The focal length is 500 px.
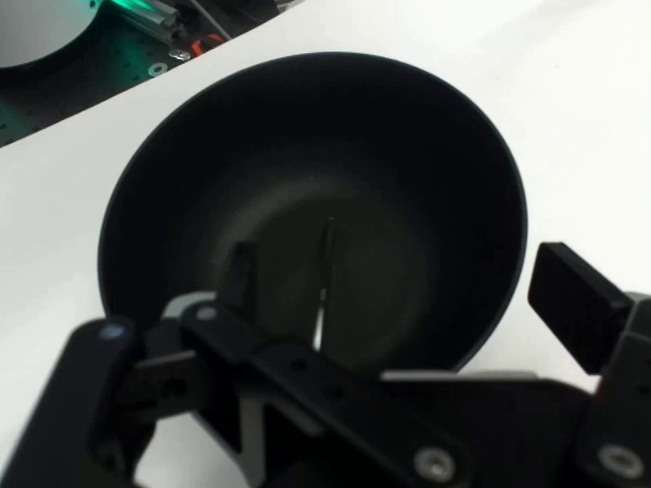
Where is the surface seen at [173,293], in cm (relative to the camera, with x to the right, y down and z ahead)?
(-8.3, 2.7, 26.9)

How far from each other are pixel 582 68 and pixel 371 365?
0.255m

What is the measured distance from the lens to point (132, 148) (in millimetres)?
338

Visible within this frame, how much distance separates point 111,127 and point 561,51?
0.320 m

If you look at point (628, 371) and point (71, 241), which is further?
point (71, 241)

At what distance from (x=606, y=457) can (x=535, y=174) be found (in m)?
0.259

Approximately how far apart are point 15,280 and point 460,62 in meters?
0.329

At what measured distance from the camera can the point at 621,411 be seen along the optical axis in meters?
0.076

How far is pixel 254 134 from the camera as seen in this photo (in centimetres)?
28.4

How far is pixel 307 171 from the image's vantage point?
294mm

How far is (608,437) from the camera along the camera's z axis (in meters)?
0.072

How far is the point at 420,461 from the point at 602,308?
0.262 ft

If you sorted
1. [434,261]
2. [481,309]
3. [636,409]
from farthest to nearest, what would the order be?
[434,261] > [481,309] > [636,409]

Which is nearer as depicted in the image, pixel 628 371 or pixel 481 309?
pixel 628 371

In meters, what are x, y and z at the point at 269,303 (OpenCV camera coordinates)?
(-0.030, 0.032, 0.268)

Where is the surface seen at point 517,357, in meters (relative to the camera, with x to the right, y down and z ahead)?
(0.093, 0.055, 0.243)

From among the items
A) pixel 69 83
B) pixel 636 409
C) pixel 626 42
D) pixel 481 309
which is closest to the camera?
pixel 636 409

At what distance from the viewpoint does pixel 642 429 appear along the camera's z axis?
73 mm

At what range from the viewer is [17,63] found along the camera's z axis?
0.476 metres

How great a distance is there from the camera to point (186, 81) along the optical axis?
1.181ft

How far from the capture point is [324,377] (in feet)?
0.272

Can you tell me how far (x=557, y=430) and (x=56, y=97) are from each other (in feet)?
1.757

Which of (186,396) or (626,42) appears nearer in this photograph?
(186,396)
